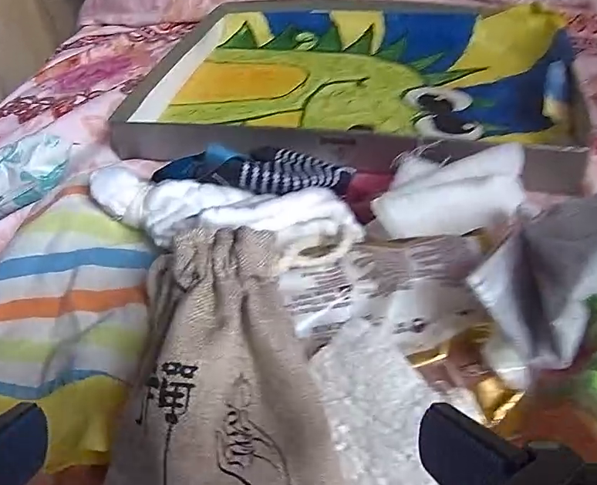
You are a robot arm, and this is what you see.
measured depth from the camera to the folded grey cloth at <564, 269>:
21.7 cm
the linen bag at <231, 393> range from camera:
20.7 cm
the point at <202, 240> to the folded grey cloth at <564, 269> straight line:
15.7 cm
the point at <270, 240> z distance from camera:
25.5 cm
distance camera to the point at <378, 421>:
21.3 cm
